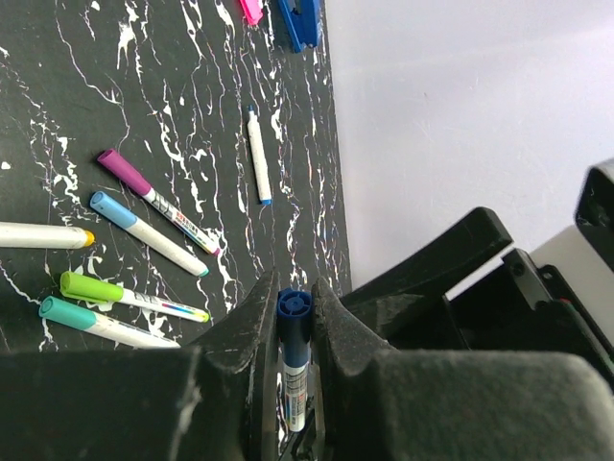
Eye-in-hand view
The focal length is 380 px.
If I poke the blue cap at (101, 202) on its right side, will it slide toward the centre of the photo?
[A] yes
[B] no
[B]

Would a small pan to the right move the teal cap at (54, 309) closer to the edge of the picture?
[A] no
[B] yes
[B]

